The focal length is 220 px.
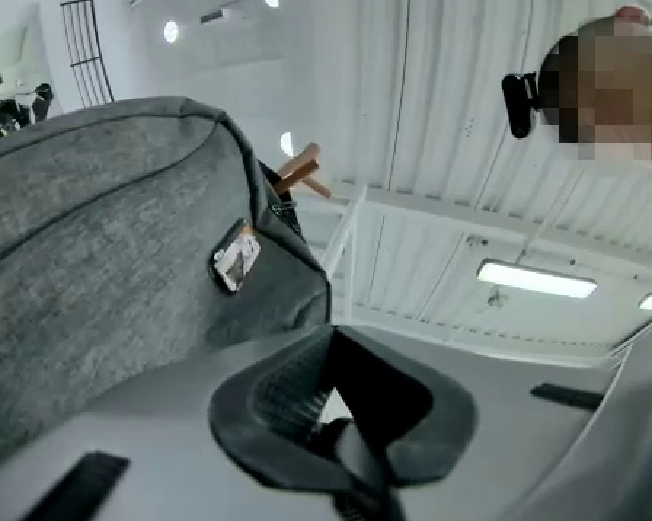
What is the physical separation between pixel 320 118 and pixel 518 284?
194.9 cm

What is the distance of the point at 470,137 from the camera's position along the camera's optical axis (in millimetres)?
1075

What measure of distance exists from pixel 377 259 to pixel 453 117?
1.506 metres

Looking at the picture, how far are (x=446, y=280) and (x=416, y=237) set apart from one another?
64.8cm

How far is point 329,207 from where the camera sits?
712mm

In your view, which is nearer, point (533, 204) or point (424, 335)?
point (533, 204)

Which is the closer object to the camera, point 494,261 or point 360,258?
point 494,261

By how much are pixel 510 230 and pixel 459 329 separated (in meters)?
1.838

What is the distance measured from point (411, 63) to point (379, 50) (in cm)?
20.4

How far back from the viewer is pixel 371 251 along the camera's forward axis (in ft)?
7.165

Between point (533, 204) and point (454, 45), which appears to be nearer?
point (454, 45)

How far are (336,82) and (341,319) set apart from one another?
4.765 ft

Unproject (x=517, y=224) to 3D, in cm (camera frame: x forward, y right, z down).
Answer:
(128.8, 141.3, -21.4)

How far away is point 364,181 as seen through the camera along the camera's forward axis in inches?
64.04

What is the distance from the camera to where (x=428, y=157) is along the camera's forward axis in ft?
4.236

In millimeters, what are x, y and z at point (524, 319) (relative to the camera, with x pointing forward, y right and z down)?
(2092, 2352, 808)

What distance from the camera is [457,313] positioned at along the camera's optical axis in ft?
7.988

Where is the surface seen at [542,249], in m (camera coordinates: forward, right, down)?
(1.245, 1.623, -0.015)

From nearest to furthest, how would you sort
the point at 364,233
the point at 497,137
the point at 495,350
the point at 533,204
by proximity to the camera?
the point at 497,137, the point at 533,204, the point at 364,233, the point at 495,350

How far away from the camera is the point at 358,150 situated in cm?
144.5

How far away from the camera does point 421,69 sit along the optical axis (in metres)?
0.893

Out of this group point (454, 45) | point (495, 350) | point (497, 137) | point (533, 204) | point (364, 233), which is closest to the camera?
point (454, 45)

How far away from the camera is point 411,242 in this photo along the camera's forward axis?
6.238 ft
